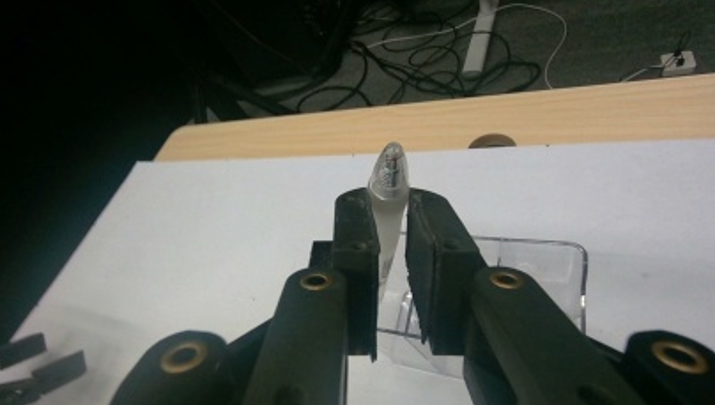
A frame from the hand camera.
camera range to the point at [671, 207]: 281 millimetres
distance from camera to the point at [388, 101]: 1504 millimetres
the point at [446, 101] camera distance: 465 millimetres
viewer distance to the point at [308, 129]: 533 millimetres
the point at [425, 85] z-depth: 1469 millimetres
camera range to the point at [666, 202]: 285 millimetres
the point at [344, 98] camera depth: 1628 millimetres
